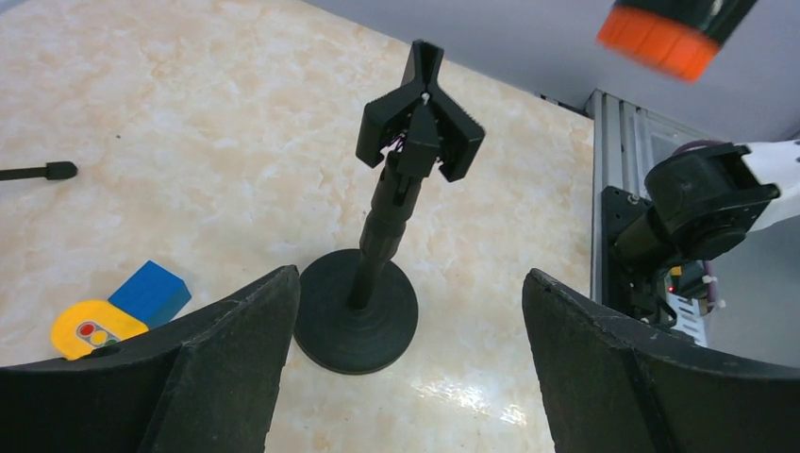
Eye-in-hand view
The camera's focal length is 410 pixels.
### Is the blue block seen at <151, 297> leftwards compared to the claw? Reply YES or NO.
YES

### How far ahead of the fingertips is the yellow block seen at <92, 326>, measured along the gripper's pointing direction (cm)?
~4.2 centimetres

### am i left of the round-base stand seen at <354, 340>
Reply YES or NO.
NO

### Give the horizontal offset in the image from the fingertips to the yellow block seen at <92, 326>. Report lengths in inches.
Left by 8.3 inches

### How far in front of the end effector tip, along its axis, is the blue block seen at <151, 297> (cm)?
~6.6 centimetres

